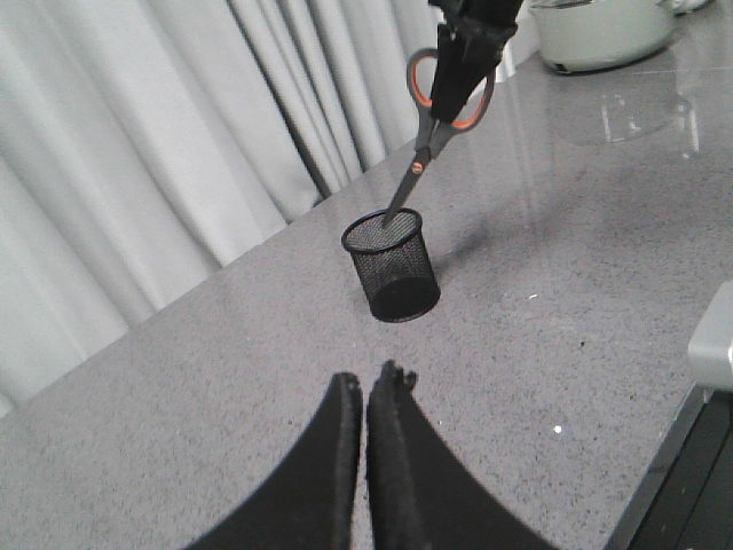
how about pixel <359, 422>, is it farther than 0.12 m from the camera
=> no
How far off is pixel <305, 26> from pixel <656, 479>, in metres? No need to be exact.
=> Straight line: 0.75 m.
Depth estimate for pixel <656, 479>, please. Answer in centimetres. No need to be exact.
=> Roughly 39 cm from the viewpoint.
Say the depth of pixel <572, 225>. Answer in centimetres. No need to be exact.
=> Depth: 68 cm.
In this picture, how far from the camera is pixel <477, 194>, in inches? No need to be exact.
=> About 32 in from the camera.
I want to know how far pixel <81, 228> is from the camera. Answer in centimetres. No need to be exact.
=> Roughly 72 cm.
